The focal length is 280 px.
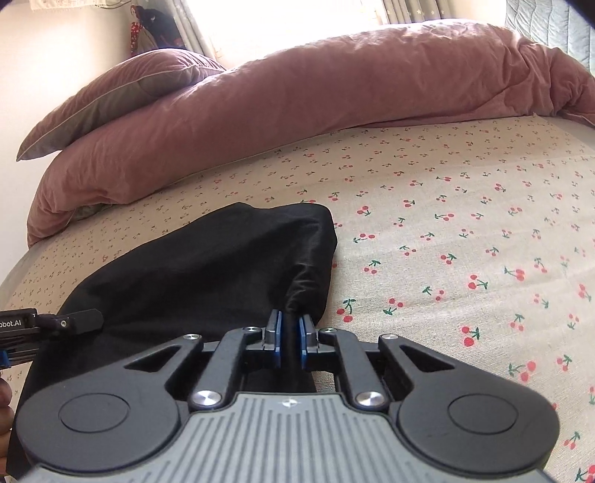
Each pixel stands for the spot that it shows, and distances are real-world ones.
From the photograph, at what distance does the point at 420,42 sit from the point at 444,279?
47.1cm

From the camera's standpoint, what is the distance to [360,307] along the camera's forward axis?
0.579 ft

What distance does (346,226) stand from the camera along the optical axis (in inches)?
9.84

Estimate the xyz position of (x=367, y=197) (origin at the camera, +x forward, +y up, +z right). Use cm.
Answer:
(27.9, 6.1, 8.1)

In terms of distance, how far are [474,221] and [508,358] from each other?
134 mm

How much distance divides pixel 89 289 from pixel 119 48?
2.594 m

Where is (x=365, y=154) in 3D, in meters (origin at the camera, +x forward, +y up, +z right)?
(0.371, 0.145, 0.108)

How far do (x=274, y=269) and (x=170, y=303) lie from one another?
8.2 cm

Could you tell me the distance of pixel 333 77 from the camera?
0.382 metres

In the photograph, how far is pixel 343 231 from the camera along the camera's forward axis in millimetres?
245

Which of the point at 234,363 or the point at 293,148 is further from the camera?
the point at 293,148

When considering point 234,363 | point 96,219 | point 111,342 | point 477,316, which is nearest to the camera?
point 234,363

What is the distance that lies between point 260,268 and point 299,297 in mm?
48

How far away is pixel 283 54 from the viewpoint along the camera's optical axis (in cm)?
38.8

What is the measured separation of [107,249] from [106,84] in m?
0.404

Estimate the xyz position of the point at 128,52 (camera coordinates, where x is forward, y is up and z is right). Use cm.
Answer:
(163.8, 179.3, -143.1)

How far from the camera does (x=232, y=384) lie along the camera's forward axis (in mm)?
64

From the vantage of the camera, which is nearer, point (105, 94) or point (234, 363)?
point (234, 363)

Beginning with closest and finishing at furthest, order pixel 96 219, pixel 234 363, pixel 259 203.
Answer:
pixel 234 363
pixel 259 203
pixel 96 219

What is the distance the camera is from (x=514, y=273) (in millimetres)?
152

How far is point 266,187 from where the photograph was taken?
36.1 centimetres

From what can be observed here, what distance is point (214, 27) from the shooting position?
5.647 ft

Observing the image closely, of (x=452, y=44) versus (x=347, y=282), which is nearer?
(x=347, y=282)
